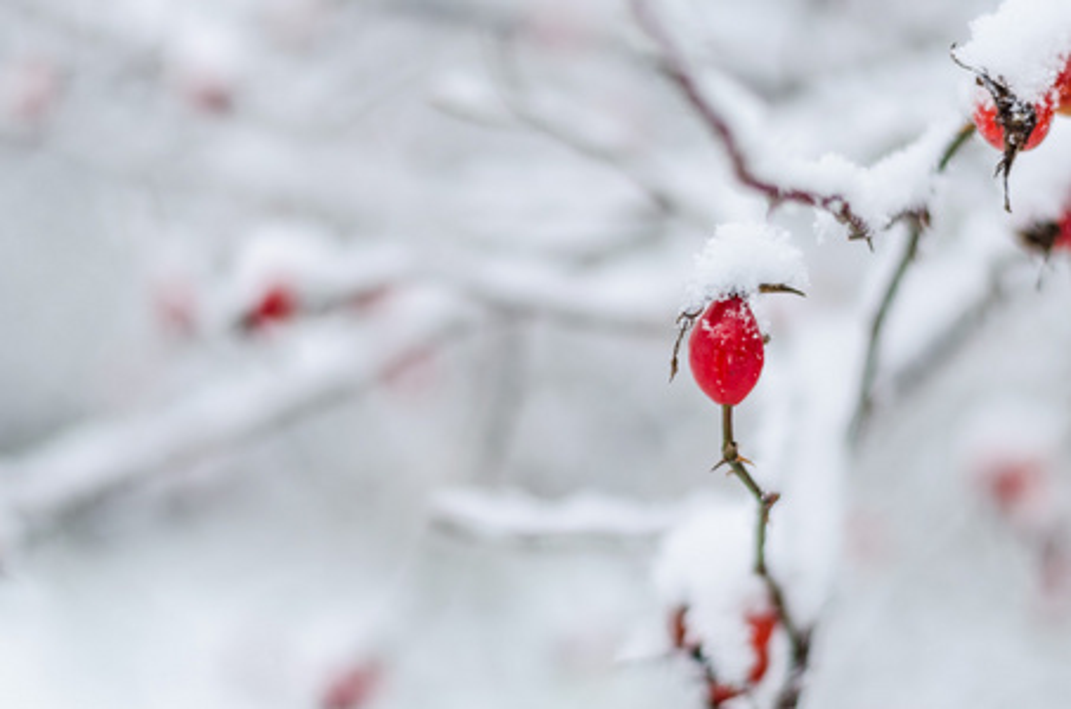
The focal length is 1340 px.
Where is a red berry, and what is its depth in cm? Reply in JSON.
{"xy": [727, 350], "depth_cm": 18.1}
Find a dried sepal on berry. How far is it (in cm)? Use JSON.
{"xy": [1008, 119], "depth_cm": 17.1}
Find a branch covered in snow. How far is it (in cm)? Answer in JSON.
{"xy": [549, 516], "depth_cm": 27.1}
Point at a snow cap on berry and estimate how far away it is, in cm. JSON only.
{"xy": [743, 265], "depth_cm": 17.8}
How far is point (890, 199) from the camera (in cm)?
18.8
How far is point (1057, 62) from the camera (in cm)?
17.2
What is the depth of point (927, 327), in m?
0.330
